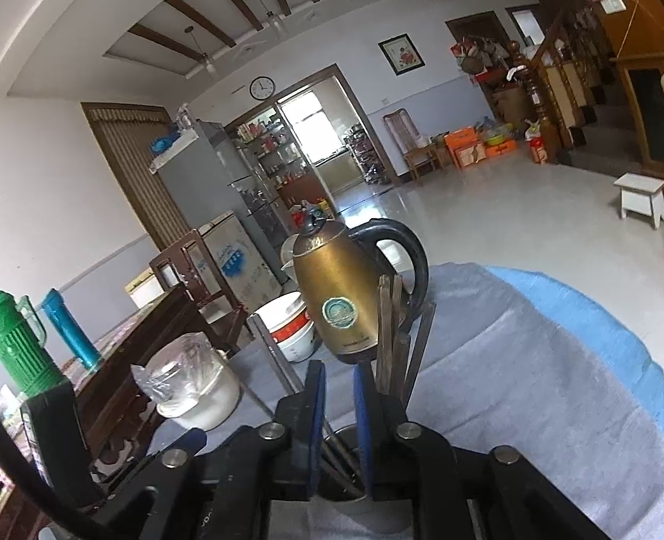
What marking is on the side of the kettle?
There is a round, pale green label or sticker on its side.
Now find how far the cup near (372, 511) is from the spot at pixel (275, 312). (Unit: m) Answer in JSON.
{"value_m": 0.40}
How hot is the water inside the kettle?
Can't tell from the photo.
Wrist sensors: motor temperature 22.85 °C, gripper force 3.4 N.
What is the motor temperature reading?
The motor temperature reads 22.85 °C.
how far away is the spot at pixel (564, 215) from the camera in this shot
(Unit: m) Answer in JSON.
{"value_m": 1.61}
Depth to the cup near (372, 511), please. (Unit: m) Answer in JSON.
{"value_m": 0.20}
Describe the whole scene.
A tilted view shows a home interior with a round table covered in a grey cloth, holding a gold and black kettle, a holder of chopsticks and some white containers. A black gripper reaches in from the bottom of the view. Behind the table are a fridge, a doorway to another room, a wall clock, a framed picture and a wooden staircase.
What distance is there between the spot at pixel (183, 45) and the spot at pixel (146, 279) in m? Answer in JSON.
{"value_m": 2.60}
